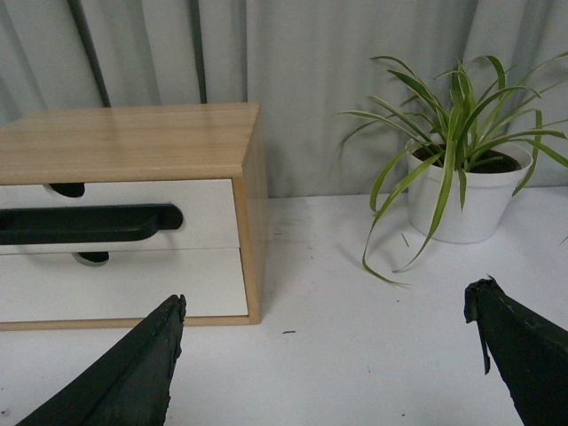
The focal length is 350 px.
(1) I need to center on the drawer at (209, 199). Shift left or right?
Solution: left
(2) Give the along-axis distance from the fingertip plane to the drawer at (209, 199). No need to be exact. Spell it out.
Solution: nine inches
